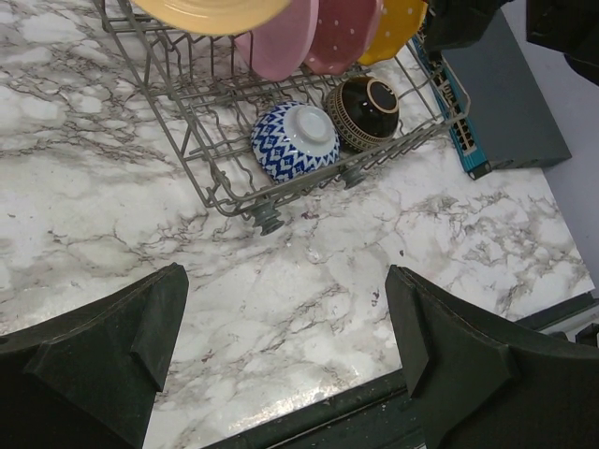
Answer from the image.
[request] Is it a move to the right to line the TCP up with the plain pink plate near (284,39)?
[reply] no
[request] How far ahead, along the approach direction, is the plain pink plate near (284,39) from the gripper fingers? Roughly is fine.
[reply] approx. 0.36 m
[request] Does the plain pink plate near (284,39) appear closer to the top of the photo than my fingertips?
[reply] yes
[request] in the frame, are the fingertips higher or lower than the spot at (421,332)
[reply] higher
